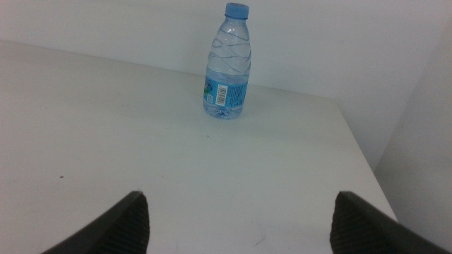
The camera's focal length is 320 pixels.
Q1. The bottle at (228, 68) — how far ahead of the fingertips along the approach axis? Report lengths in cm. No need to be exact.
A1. 35

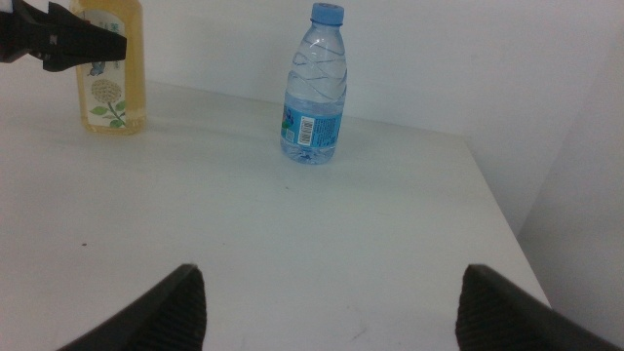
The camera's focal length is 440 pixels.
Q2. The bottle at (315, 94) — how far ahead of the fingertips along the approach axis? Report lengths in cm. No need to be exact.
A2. 35

